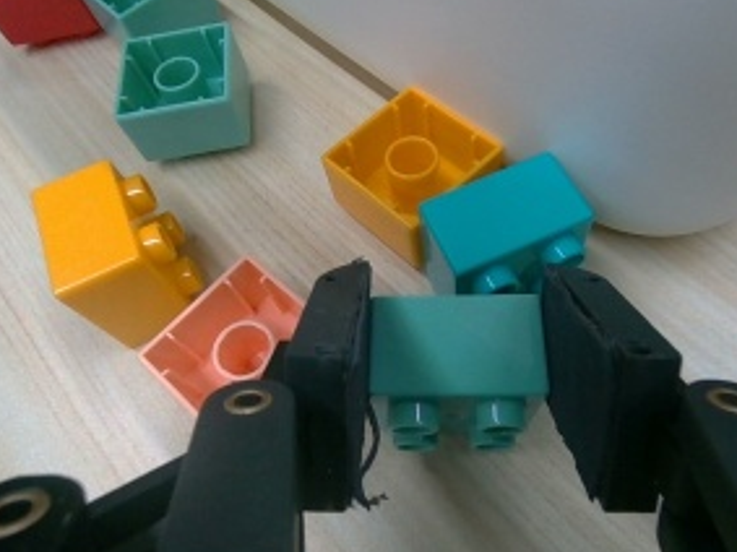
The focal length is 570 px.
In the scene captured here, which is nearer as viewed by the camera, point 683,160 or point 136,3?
point 683,160

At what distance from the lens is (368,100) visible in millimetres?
175

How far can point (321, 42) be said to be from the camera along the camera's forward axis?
190mm

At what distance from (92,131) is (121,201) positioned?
7.1cm

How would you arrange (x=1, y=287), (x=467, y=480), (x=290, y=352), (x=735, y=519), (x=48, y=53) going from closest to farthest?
(x=735, y=519) < (x=290, y=352) < (x=467, y=480) < (x=1, y=287) < (x=48, y=53)

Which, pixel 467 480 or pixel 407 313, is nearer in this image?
pixel 407 313

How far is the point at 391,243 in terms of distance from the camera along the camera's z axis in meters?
0.143

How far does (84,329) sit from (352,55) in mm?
105

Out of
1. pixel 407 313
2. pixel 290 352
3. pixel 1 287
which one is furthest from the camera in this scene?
pixel 1 287

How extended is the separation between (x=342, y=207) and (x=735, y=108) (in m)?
0.093

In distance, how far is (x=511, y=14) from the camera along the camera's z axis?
0.102 metres

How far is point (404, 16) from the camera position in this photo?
0.425 feet

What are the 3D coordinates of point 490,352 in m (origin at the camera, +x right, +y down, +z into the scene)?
(0.021, 0.013, 0.094)

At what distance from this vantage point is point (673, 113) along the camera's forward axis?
0.313 ft

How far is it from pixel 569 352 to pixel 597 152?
50 millimetres

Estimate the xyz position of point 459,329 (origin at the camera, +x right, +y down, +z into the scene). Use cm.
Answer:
(1.6, 0.9, 9.5)

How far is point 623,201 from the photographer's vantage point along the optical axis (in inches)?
4.74

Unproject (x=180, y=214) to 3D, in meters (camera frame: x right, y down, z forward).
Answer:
(-0.053, -0.017, 0.164)

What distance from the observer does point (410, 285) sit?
0.144 m

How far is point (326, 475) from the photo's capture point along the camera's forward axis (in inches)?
3.01

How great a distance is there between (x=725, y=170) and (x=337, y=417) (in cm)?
8.8

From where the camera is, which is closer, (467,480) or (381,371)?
(381,371)

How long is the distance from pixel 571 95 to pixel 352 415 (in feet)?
0.241
